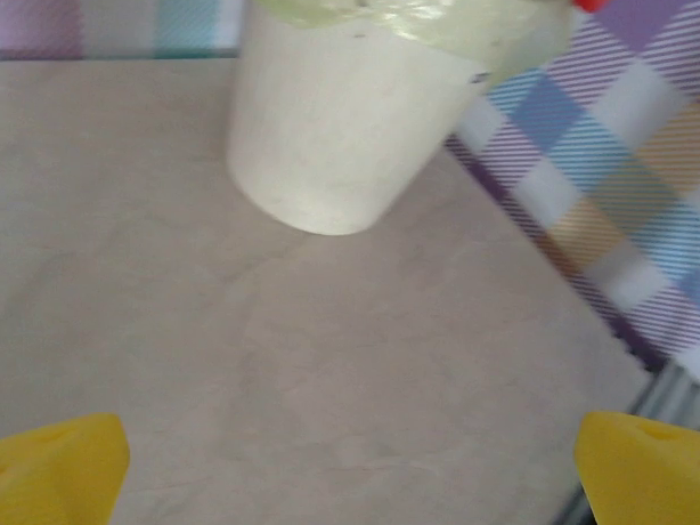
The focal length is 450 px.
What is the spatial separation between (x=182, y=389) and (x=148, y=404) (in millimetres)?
28

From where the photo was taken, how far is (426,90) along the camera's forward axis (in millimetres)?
360

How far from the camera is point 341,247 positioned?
0.52 m

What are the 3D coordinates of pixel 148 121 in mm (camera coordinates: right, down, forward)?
(-235, -164, 520)

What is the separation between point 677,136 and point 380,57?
48.0 centimetres

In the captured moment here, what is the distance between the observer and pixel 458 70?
0.35m

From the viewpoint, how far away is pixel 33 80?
48.8 cm

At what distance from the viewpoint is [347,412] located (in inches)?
15.99

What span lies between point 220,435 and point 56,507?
30.3 centimetres

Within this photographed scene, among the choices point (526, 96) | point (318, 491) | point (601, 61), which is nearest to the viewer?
point (318, 491)

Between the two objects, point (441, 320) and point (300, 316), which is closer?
point (300, 316)

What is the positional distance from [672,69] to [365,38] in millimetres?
476

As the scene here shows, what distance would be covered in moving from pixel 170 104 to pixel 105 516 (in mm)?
554

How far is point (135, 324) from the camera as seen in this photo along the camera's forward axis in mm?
376

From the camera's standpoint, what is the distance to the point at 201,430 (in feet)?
1.14

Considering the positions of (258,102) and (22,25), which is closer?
(258,102)

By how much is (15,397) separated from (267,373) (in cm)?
18.5

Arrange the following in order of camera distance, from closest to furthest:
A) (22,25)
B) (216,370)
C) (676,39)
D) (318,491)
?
(318,491)
(216,370)
(22,25)
(676,39)

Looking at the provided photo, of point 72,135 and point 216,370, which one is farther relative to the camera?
point 72,135

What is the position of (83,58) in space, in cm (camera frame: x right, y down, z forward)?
(-33.2, -25.4, 55.4)

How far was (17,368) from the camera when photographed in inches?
12.73

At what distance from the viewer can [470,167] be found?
0.82m

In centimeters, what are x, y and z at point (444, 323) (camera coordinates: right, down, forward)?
(10.9, 7.1, 51.9)
